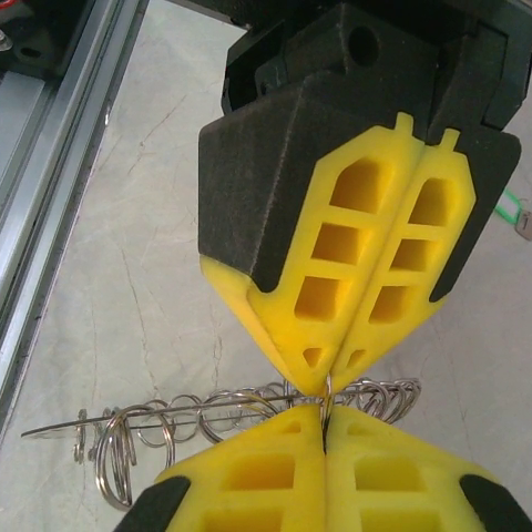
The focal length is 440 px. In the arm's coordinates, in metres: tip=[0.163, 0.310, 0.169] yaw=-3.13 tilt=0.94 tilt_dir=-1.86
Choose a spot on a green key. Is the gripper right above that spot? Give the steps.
Green key: pixel (530, 227)
Spot straight below the gripper: (211, 450)
Offset right in the image ≈ 0.249 m
Offset up in the image ≈ 0.175 m
Image right, in the arm's axes = (cos(yaw), sin(yaw)) = (cos(-3.13), sin(-3.13)) = (-1.000, -0.012)
Image up, in the arm's axes = (-sin(yaw), cos(yaw)) = (0.012, -1.000)
Move = offset right · image right + offset up · image up = 0.249 · (-1.000, -0.012) + 0.175 · (0.012, -1.000) = (-0.247, -0.178) m
New position = tip + move = (0.163, 0.310) + (-0.247, -0.178) = (-0.084, 0.132) m
Length of the move = √((-0.247)² + (-0.178)²) = 0.304 m
Lined up (within 0.02 m)? 0.304 ≥ 0.02, so no
